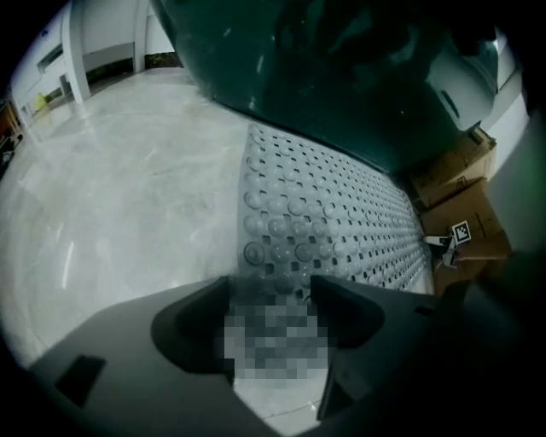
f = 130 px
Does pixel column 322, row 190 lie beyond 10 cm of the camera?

Yep

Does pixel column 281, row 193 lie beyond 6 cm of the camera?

Yep

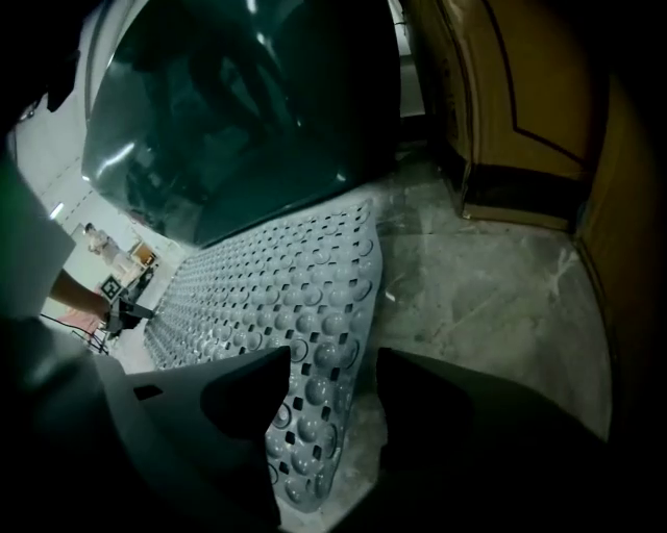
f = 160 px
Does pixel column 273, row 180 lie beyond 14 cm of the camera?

Yep

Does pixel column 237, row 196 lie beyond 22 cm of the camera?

Yep

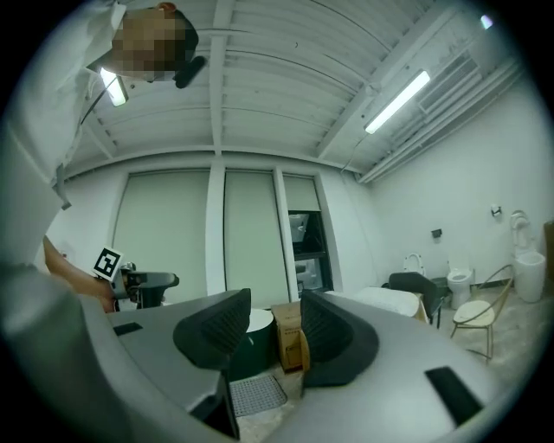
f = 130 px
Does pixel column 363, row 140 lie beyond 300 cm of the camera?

Nope

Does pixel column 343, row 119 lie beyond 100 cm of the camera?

Yep

